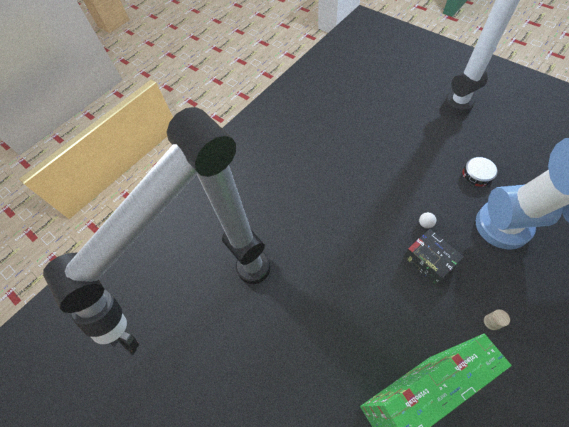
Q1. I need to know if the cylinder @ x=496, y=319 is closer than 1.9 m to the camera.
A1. yes

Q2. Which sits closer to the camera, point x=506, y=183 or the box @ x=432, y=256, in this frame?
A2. the box @ x=432, y=256

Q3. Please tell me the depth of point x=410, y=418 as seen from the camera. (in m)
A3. 0.500 m

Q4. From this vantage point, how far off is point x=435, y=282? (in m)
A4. 0.881 m

